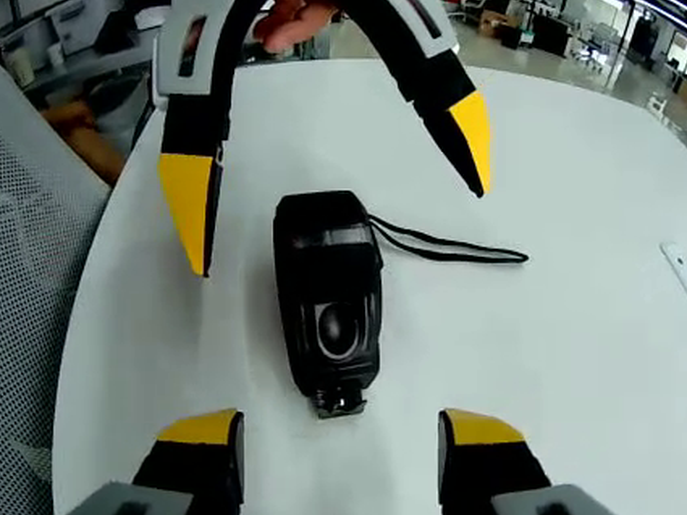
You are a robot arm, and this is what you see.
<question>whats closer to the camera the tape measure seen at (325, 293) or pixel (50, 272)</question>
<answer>the tape measure seen at (325, 293)</answer>
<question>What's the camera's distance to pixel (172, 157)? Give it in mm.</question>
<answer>~112 millimetres</answer>
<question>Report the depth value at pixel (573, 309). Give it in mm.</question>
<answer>~215 millimetres</answer>
